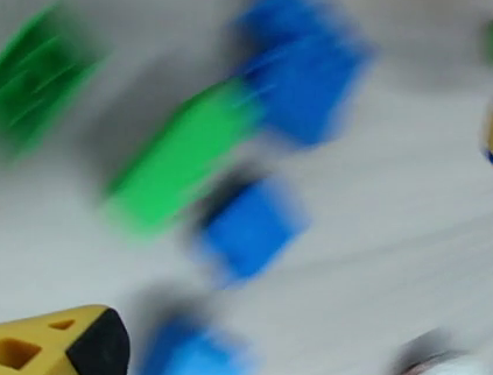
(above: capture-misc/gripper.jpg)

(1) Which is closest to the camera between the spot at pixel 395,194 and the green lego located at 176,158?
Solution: green lego located at 176,158
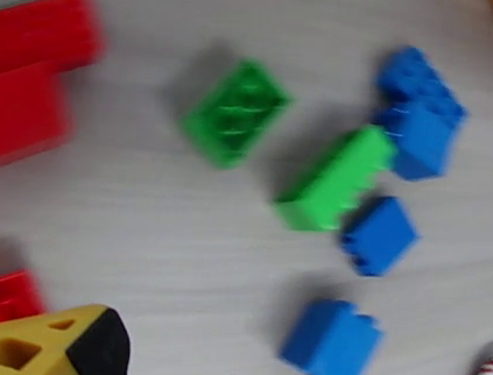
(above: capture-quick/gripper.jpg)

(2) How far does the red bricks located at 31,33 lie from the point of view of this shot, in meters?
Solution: 0.193
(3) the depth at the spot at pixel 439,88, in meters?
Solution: 0.296
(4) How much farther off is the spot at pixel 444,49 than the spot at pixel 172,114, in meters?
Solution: 0.098
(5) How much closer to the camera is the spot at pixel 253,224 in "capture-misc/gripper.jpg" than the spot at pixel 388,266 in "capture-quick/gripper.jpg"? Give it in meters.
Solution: 0.061
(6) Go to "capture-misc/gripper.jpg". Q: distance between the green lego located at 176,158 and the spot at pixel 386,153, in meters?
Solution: 0.147
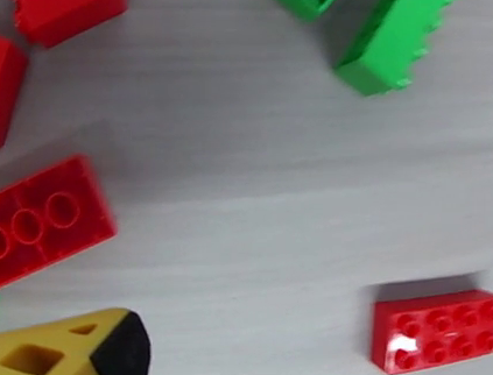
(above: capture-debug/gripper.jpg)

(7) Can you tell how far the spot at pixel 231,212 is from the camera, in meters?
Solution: 0.203
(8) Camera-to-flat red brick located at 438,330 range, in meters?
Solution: 0.207
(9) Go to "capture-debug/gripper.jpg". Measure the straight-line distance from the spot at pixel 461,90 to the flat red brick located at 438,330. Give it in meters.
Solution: 0.119
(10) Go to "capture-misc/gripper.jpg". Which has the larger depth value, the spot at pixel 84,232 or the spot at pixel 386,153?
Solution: spot at pixel 386,153
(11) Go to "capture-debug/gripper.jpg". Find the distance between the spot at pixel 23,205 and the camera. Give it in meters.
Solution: 0.167
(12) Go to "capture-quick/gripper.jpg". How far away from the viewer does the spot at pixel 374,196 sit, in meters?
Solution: 0.294
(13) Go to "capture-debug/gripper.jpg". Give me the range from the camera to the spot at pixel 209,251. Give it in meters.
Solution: 0.201
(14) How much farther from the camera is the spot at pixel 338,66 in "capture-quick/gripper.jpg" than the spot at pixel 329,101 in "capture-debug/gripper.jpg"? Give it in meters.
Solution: 0.082
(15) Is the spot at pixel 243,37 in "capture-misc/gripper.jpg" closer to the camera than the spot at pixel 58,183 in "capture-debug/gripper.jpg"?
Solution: No.
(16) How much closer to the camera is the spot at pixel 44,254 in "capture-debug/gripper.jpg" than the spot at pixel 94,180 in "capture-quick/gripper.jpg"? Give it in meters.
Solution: 0.053
